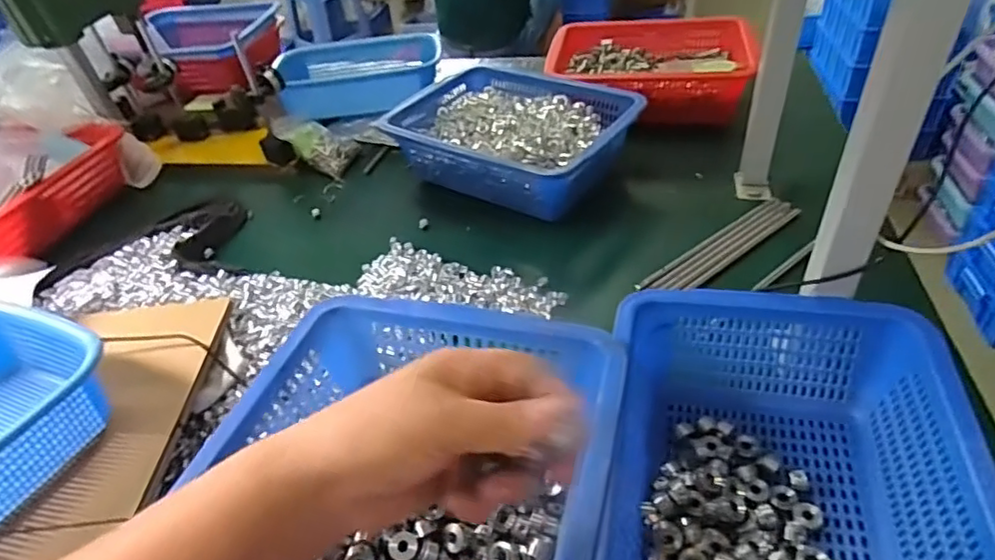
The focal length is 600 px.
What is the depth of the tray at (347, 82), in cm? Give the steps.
Endpoints: (276, 72), (440, 52)
Real size ≈ 27.8 cm
Size in the image = sqrt((440 - 276)^2 + (72 - 52)^2) = 165 px
Depth = focal length * real size / size in the image = 600 * 27.8 / 165 = 101.1 cm
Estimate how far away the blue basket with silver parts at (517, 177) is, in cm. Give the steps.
Endpoints: (378, 118), (610, 167)
Real size ≈ 33.6 cm
Size in the image = sqrt((610 - 378)^2 + (167 - 118)^2) = 237 px
Depth = focal length * real size / size in the image = 600 * 33.6 / 237 = 85.1 cm
